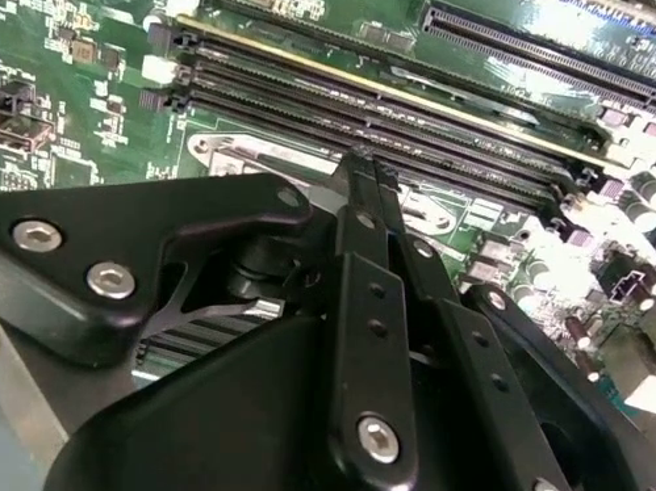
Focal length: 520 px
Quick one: depth of the point at (142, 222), in inches? Roughly is fine. Don't use digits.

three inches

Which is farther away in this picture, the point at (338, 72) or the point at (255, 360)?

the point at (338, 72)

Is the point at (328, 402) more in the foreground than the point at (347, 3)?

yes

Work out how far the point at (58, 272) is from the camera's viewpoint. Measure in inches. Roughly is fine. Don't use digits.

three inches

